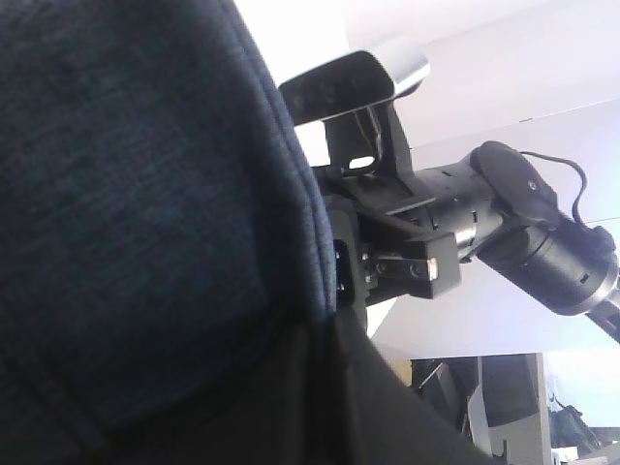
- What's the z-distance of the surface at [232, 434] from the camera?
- 6.7 centimetres
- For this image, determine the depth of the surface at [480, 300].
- 147.8 centimetres
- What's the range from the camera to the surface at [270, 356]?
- 9.3 centimetres
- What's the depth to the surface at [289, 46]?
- 59.2 centimetres
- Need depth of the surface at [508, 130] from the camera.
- 151.6 centimetres
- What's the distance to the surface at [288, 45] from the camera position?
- 59.2 centimetres
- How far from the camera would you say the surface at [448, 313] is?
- 154.5 centimetres
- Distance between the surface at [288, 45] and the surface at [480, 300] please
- 114.7 centimetres
